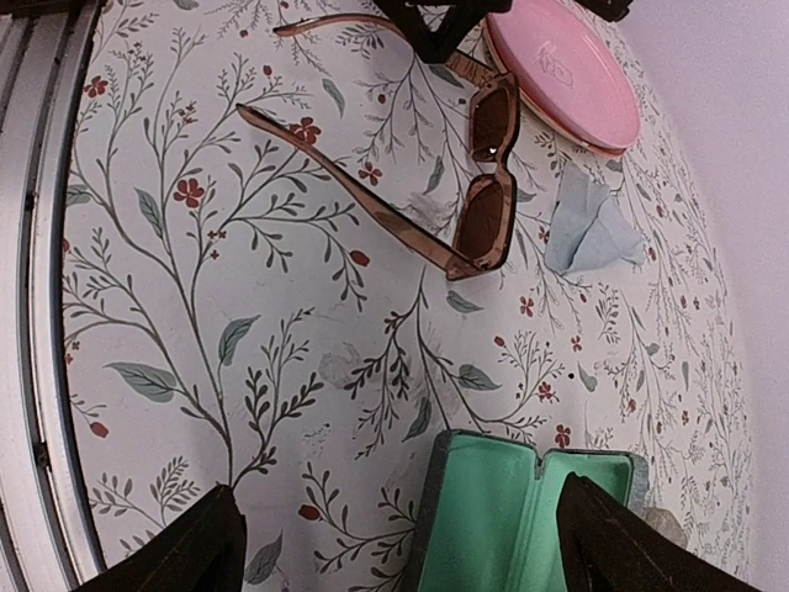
Input: Robot: what's my move to the green-lined case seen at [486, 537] in my own frame, on all axes?
Output: right: 5.2 cm / down: 13.3 cm / forward: 7.1 cm
Input: Compute the x-y correction (end-effector frame, no approach) needed to point the gripper at the pale blue cloth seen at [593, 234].
Output: right: 15.4 cm / up: 0.0 cm
Input: Robot, how far forward along the approach axis is the pale blue cloth from your fingertips?
Output: roughly 23.0 cm
